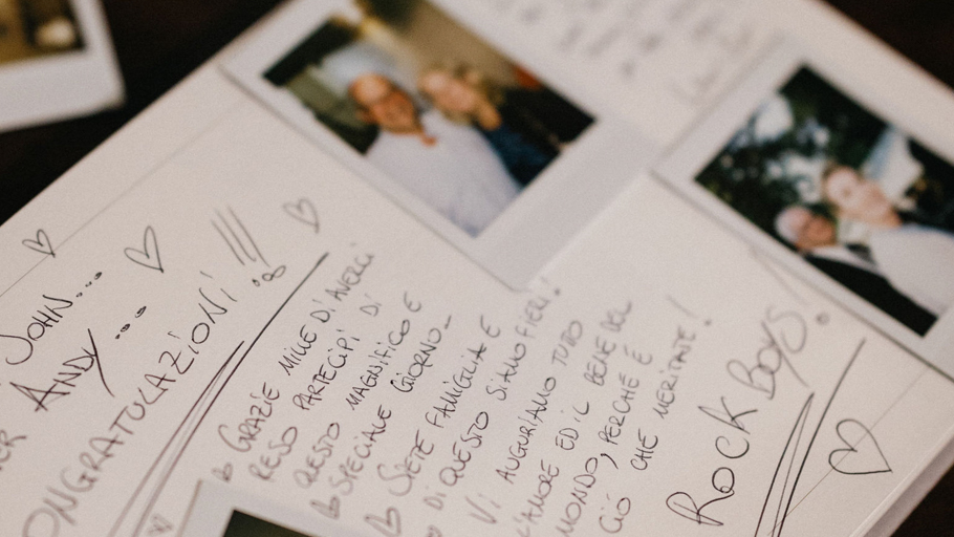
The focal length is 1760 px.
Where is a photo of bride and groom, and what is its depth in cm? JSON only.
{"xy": [430, 104], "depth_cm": 40.4}
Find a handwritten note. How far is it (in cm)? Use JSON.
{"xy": [387, 431], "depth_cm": 36.7}
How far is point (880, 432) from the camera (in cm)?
37.5
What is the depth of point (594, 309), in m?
0.382
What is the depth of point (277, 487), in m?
0.359
